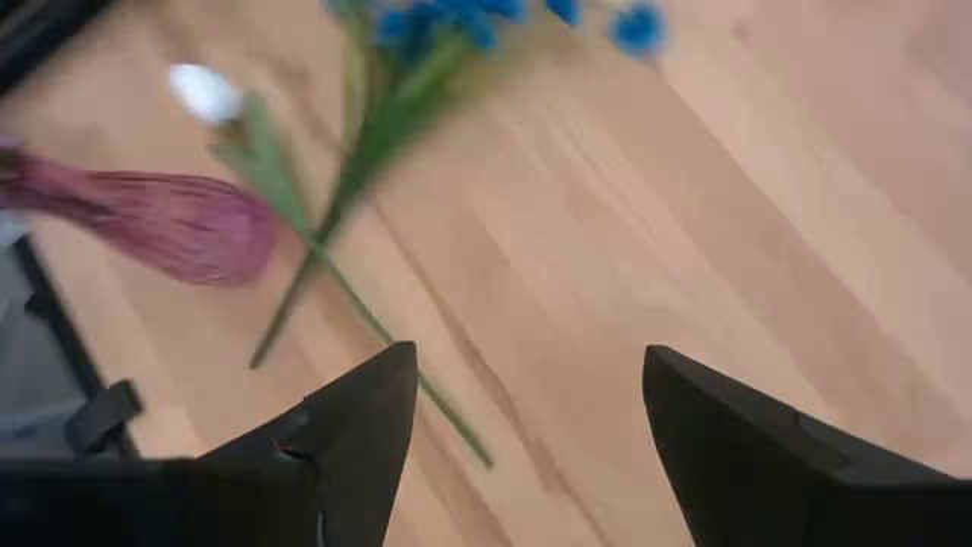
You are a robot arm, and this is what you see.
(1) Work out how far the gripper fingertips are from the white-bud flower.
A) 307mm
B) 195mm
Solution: A) 307mm
